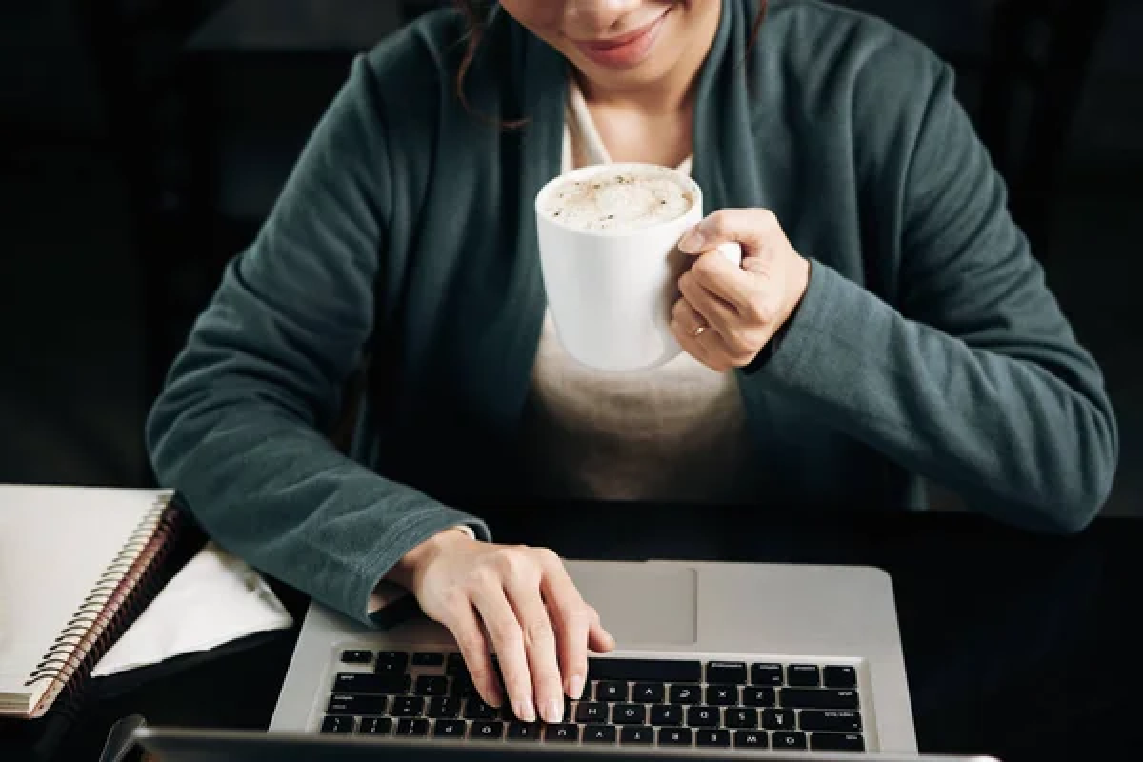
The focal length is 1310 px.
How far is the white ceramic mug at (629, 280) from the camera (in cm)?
87.4
